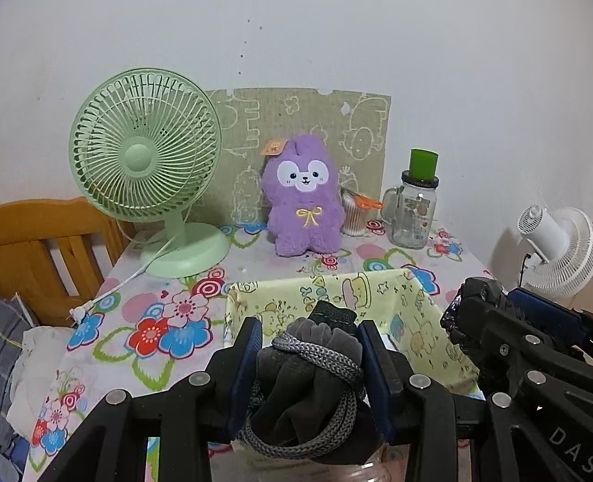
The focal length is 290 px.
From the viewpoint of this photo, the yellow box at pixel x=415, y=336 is 0.267 m away.
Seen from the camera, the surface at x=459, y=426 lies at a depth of 0.056 m.
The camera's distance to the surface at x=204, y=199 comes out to 0.577 m.
